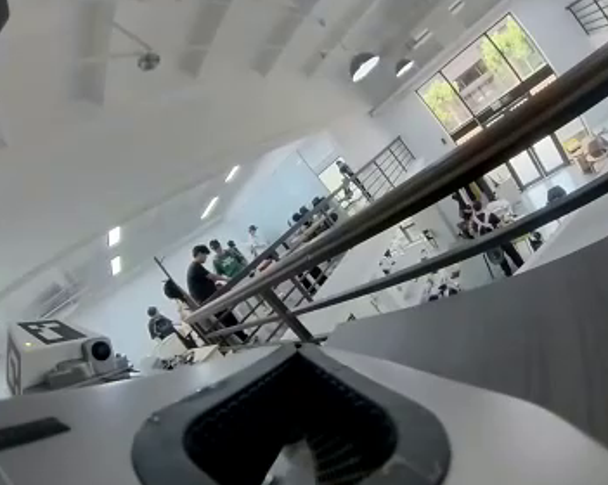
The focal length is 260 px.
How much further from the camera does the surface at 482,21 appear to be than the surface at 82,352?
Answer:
About 12.5 ft.
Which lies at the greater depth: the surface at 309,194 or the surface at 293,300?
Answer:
I'd go with the surface at 309,194.
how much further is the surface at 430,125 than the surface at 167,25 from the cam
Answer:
About 11.8 ft.
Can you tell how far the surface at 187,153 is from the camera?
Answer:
Around 9.6 ft.
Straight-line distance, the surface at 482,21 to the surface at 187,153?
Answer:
Close to 22.0 ft.
